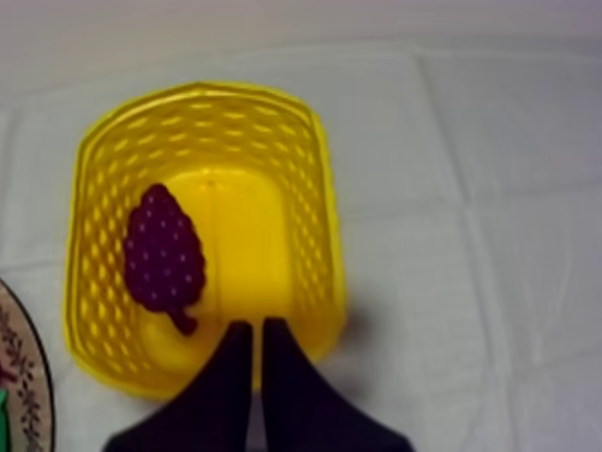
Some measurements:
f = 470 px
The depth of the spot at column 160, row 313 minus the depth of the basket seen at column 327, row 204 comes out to 7cm.
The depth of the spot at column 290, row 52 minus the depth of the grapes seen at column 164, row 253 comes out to 14cm.
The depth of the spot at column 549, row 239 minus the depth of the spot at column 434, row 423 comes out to 7cm.
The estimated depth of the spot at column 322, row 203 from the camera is 32cm.
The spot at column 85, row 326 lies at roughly 29cm from the camera.
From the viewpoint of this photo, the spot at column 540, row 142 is 46cm away.
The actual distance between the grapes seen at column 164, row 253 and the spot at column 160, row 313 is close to 6cm.
